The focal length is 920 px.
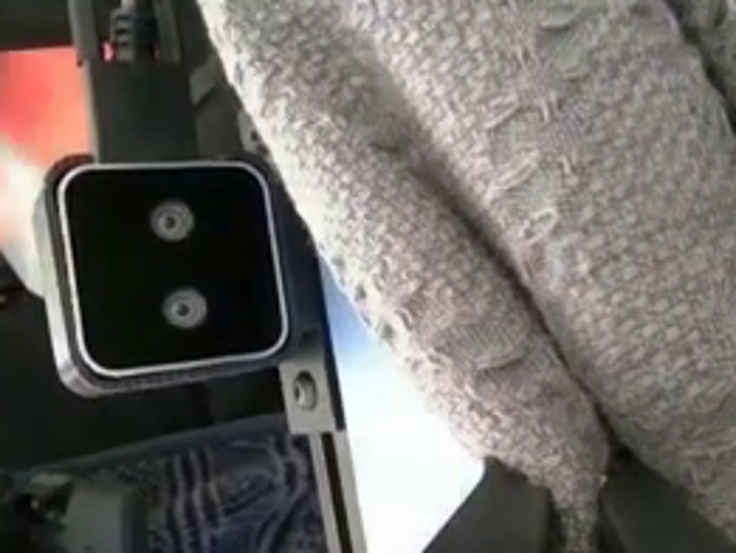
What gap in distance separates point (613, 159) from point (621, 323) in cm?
1.7

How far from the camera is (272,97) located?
0.10 m

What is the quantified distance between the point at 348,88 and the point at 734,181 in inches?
1.68

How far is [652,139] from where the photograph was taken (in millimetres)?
93

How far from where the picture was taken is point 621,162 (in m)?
0.09

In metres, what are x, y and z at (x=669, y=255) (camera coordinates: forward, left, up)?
(0.092, -0.031, 0.002)

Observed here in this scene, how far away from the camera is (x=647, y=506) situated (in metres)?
0.09

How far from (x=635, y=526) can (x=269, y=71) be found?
61 millimetres

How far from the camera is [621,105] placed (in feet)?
0.31

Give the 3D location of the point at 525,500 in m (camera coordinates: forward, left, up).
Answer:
(0.087, -0.016, -0.022)

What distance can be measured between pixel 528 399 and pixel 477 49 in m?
0.04

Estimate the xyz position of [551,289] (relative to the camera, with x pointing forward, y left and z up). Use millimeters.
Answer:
(93, -19, -1)

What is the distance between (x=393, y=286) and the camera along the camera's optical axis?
9.6 centimetres

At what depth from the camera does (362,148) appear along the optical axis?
0.10 m

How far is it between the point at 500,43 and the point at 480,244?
0.02m

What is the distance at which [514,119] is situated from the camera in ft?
0.31

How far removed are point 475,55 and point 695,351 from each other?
3.8 centimetres

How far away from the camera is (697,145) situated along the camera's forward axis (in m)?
0.09
